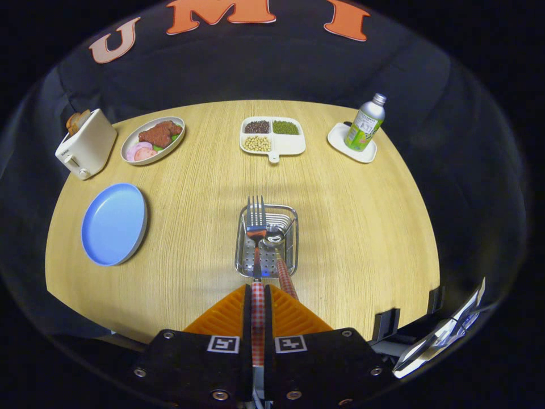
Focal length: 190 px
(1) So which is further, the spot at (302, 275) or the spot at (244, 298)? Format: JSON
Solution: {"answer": "spot at (302, 275)"}
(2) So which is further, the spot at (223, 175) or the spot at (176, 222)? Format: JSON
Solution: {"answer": "spot at (223, 175)"}
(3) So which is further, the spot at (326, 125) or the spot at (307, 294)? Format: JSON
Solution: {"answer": "spot at (326, 125)"}
